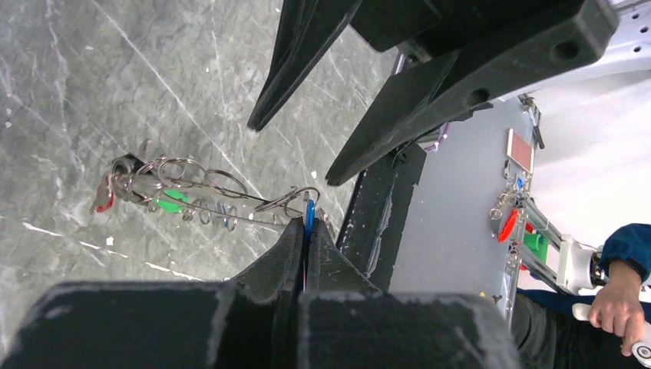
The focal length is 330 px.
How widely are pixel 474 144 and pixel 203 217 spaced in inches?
23.45

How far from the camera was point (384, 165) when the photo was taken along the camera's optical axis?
0.535 meters

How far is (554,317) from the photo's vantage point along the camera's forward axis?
959 mm

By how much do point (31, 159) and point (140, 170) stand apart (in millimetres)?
81

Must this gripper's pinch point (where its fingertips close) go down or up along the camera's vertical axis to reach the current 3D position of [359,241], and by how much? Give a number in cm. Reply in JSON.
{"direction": "down", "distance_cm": 6.3}

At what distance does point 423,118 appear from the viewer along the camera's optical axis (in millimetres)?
145

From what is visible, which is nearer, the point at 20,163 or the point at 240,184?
the point at 20,163

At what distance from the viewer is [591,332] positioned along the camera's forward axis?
35.50 inches

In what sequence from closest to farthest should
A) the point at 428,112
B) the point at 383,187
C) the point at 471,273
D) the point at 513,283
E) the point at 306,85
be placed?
the point at 428,112 < the point at 306,85 < the point at 383,187 < the point at 471,273 < the point at 513,283

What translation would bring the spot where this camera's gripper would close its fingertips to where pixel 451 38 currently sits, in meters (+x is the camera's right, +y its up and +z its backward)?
(0.064, 0.085, -0.001)

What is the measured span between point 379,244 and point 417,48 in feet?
1.257

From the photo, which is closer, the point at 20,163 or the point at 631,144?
the point at 20,163

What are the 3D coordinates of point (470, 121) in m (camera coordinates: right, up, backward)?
(0.314, 0.139, -0.708)

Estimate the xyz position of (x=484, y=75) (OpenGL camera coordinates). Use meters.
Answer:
(0.063, 0.044, -0.130)

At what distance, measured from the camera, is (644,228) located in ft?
2.903

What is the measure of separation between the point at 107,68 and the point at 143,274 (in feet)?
0.653

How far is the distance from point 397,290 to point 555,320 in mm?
727

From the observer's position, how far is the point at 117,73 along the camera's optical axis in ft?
1.030

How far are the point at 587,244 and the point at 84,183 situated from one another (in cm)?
118.0

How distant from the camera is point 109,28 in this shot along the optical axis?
0.312 meters

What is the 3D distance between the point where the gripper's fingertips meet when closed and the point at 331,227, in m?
0.316

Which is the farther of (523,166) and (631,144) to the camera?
(631,144)

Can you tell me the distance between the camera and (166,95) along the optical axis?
1.117ft

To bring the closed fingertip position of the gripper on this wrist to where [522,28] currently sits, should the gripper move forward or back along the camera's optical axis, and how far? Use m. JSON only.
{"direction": "back", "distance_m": 0.028}

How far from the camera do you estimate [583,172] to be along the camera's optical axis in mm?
1026

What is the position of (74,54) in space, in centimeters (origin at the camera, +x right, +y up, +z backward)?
(-22.5, 11.9, -29.4)

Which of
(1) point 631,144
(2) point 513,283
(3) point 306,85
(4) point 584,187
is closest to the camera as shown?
(3) point 306,85
